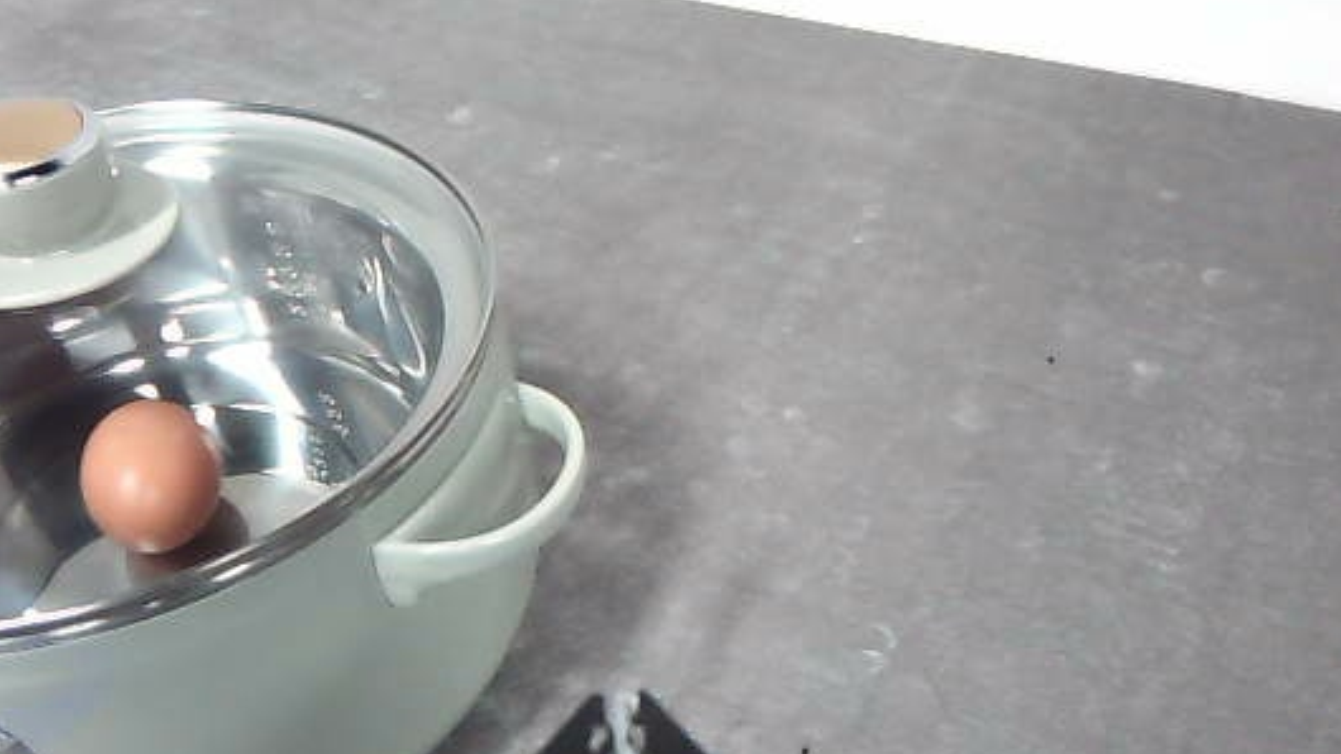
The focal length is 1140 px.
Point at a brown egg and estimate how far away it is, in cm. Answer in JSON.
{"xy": [153, 471], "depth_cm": 36.0}
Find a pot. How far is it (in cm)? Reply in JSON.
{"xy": [274, 709], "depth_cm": 29.6}
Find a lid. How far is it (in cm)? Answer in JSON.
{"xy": [249, 279], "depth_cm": 41.1}
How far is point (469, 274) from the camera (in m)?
0.346
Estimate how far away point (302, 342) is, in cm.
42.0
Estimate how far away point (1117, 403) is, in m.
0.487
